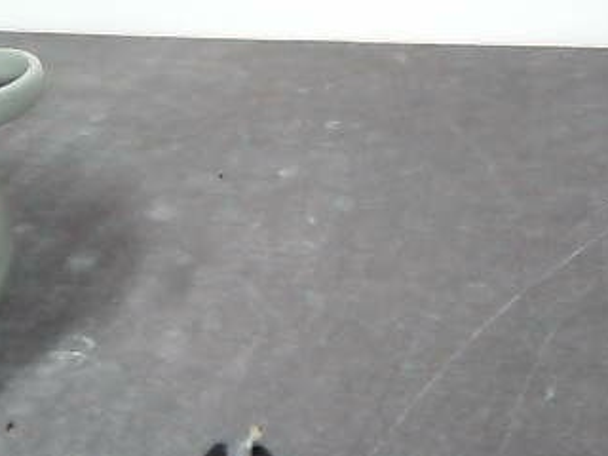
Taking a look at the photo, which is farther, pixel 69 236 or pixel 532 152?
pixel 532 152

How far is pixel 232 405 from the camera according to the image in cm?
33.0

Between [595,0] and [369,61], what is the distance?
0.186m

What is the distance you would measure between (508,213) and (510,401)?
6.42 inches

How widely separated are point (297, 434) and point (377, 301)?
0.100 metres

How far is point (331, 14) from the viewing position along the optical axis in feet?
2.509

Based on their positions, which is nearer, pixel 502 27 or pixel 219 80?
pixel 219 80

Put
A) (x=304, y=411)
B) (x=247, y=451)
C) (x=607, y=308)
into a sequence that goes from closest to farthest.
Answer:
(x=247, y=451) < (x=304, y=411) < (x=607, y=308)

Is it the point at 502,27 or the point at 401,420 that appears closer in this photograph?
the point at 401,420

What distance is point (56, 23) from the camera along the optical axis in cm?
80.2

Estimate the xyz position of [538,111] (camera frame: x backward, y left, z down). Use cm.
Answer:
(-61.1, -16.0, -7.9)

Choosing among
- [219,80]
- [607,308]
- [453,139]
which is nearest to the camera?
[607,308]

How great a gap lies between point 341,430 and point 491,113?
34.7cm

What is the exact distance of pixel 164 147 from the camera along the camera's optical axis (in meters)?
0.561

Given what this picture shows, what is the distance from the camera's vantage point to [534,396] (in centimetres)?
33.9

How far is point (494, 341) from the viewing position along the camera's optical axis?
37.2 cm

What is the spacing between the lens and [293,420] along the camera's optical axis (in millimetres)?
323

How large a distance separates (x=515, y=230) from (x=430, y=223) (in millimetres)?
44

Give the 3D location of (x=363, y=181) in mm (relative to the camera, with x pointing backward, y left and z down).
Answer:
(-515, -35, -27)

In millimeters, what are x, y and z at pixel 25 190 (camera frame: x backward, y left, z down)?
(-502, 165, -22)

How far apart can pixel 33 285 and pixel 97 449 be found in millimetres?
127

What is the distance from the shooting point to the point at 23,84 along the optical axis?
0.968 feet

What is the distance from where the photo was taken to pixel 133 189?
505 mm
